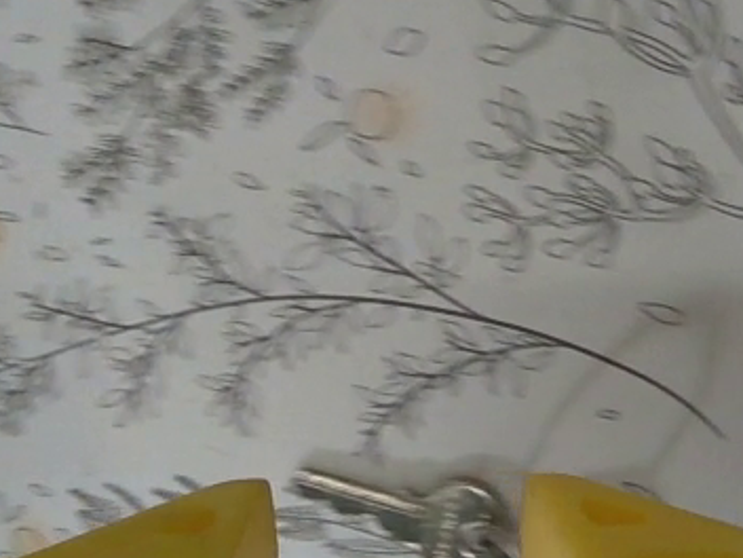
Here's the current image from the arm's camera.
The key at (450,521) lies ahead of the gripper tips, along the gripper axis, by 42 mm.
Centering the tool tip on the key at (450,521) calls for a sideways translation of 11 mm right.
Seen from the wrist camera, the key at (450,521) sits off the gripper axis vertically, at 44 mm down.
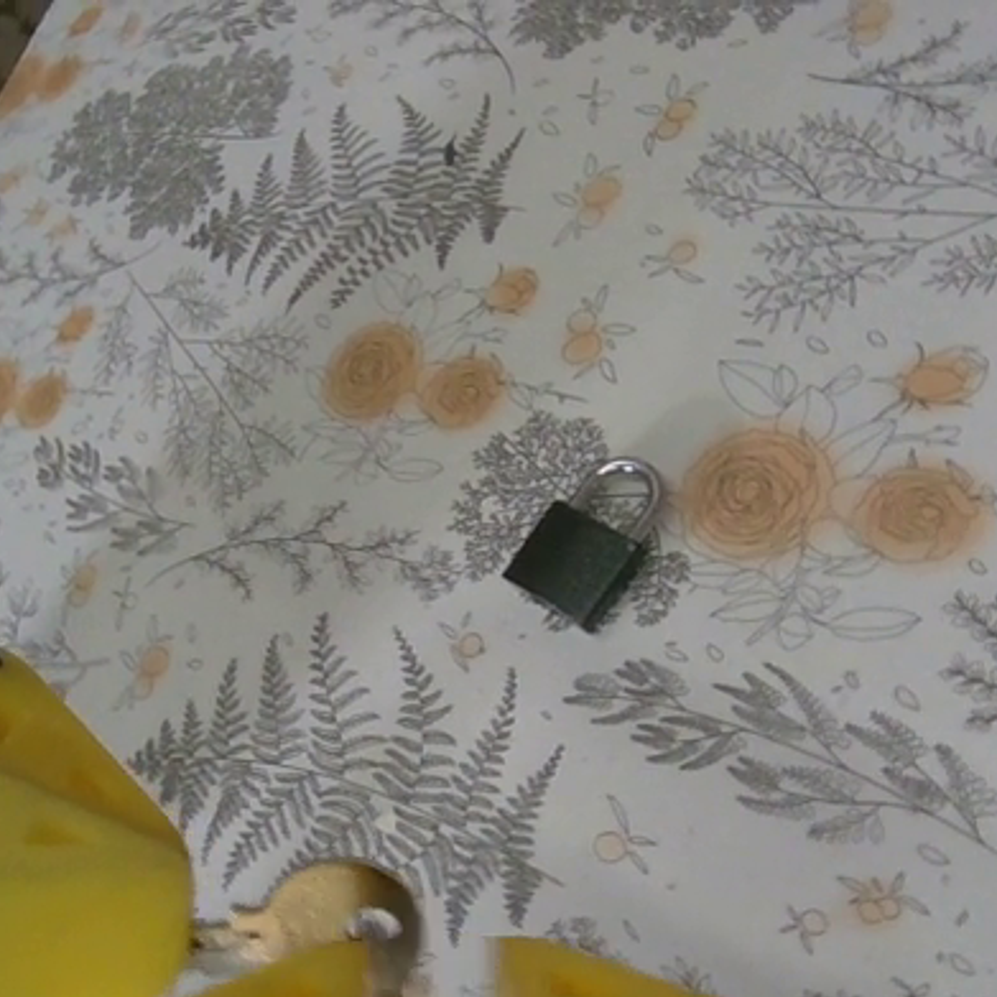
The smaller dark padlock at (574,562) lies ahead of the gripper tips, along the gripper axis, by 190 mm.
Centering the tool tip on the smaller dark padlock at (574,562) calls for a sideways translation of 44 mm right.
